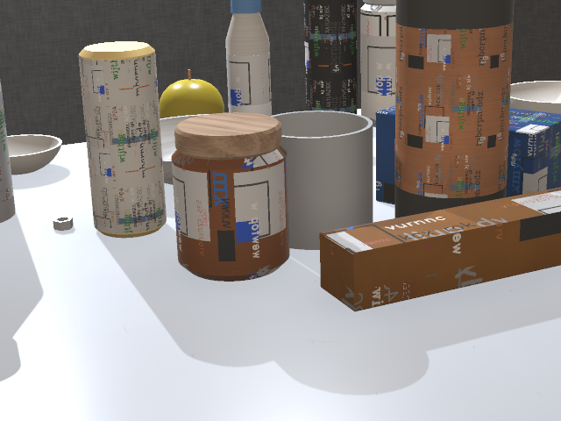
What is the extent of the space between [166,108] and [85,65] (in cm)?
27.4

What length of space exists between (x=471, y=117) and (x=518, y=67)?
12.610ft

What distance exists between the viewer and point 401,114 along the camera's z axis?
677mm

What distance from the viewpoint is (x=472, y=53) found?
2.103ft

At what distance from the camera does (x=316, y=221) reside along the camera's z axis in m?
0.694

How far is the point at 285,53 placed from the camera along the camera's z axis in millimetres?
3878

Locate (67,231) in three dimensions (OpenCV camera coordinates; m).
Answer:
(-0.156, 0.016, 0.752)

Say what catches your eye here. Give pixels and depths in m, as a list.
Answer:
- mug (327,173): 0.685 m
- bottle (248,60): 0.996 m

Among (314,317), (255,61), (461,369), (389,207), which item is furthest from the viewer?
(255,61)

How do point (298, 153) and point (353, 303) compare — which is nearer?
point (353, 303)

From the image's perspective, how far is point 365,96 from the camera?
40.36 inches

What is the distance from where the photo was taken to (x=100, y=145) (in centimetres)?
71.4

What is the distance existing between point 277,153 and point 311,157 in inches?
1.75

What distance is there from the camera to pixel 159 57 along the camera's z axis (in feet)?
12.053

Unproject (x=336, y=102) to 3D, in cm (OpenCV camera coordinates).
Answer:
(5.6, -11.0, 103.6)

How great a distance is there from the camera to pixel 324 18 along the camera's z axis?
1.011 metres

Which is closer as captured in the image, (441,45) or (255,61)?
(441,45)

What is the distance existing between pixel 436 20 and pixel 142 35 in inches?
121.48
